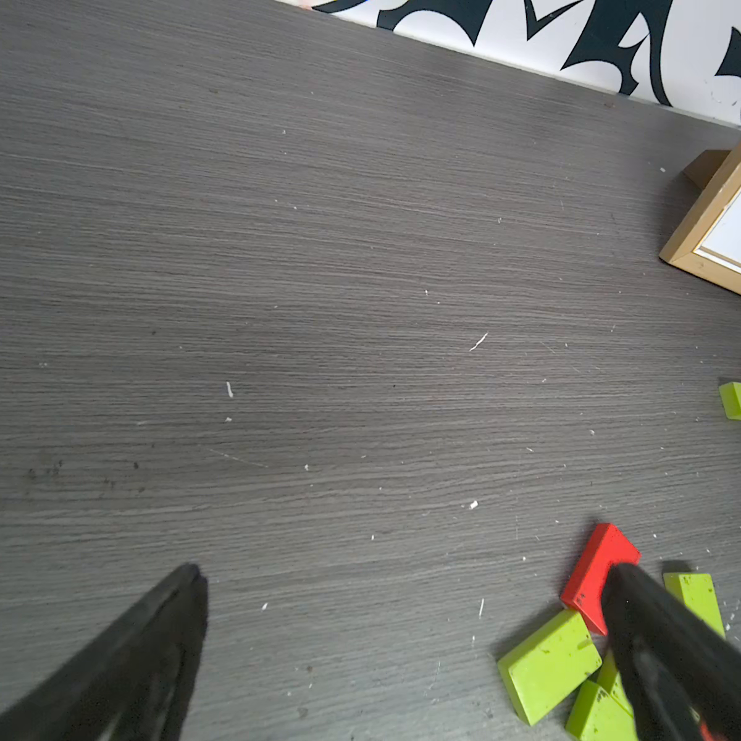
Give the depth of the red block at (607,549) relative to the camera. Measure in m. 0.282 m.
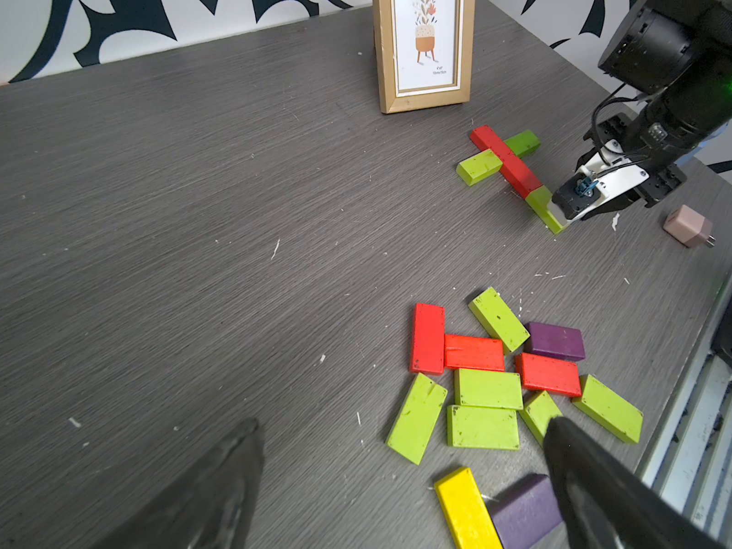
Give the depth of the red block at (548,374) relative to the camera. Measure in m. 0.289 m.
